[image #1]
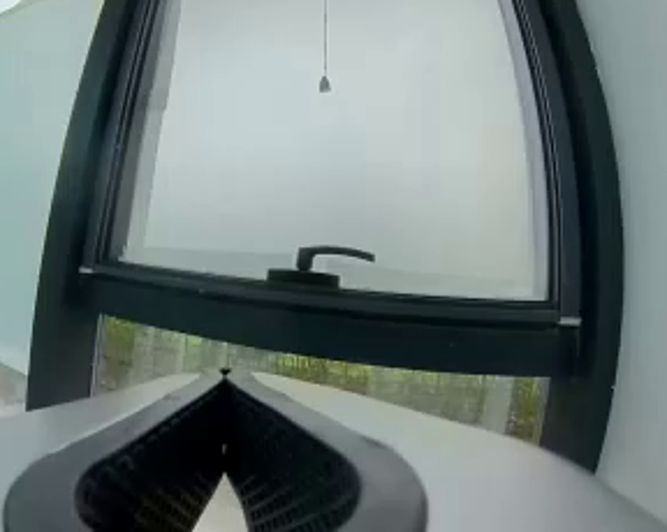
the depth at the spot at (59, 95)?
62.7 centimetres.

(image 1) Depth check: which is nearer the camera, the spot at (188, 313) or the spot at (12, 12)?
The spot at (188, 313).

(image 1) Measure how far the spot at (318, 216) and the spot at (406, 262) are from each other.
16.7 centimetres.

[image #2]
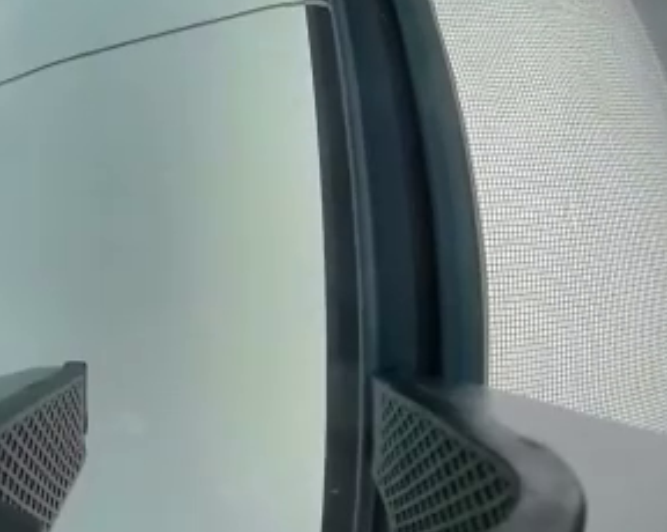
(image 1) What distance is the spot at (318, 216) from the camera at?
61.4 centimetres.

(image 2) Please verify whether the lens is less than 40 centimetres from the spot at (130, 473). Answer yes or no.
Yes.

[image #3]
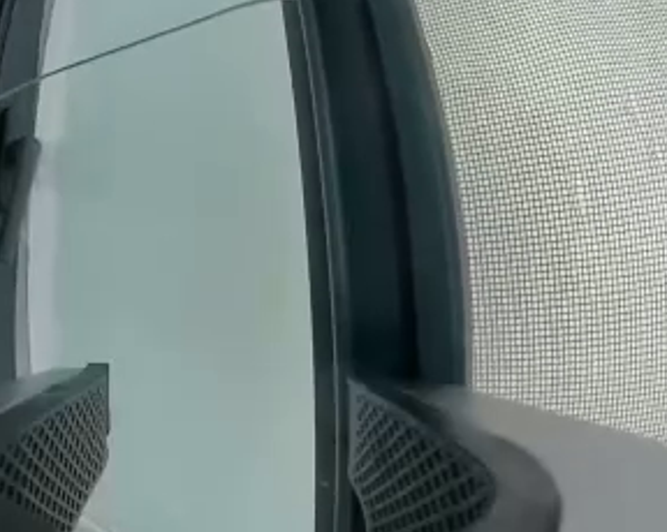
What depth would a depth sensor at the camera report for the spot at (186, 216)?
21.1 centimetres.

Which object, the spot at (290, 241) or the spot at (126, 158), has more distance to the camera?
The spot at (126, 158).

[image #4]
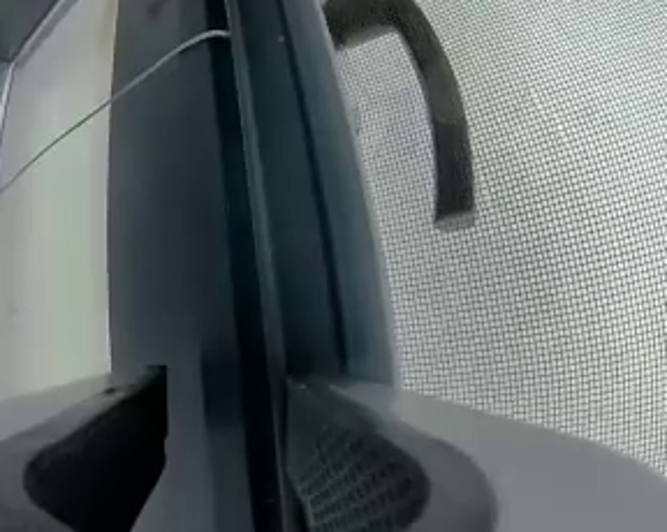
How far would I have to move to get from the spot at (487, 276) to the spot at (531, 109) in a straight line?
7.9 centimetres.

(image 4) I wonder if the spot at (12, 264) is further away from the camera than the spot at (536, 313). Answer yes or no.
Yes.

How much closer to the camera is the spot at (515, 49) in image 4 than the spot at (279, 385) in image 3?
4.5 centimetres.

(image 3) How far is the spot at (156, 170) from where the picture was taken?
21.8 centimetres.

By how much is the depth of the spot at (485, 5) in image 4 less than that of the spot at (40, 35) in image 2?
2.8 centimetres.

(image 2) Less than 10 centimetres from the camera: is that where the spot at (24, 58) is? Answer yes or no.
No.

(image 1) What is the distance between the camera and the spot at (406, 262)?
60.4 centimetres.

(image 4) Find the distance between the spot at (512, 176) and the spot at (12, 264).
65.1 centimetres.

